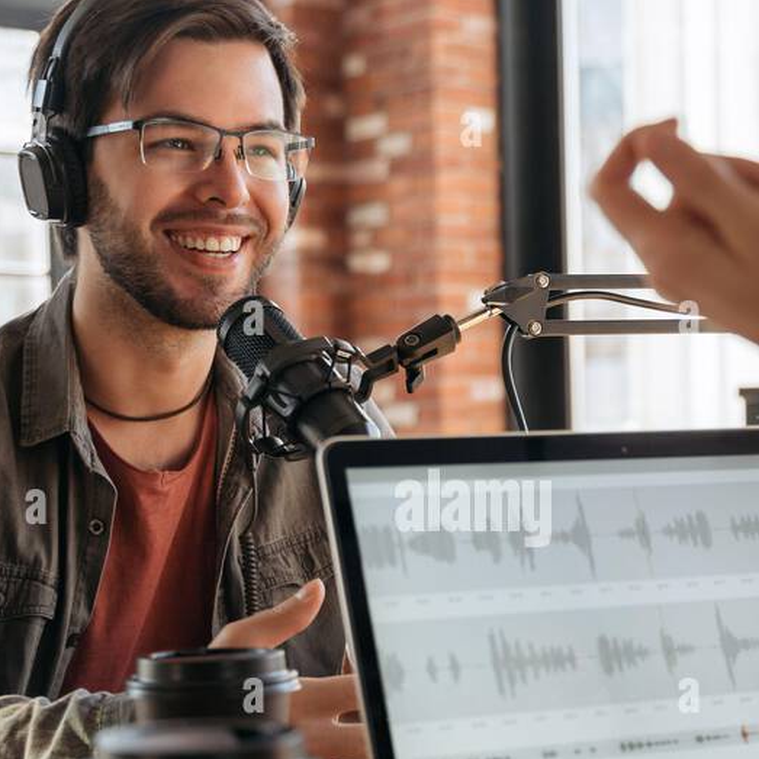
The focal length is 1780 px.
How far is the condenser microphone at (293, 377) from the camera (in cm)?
110.9
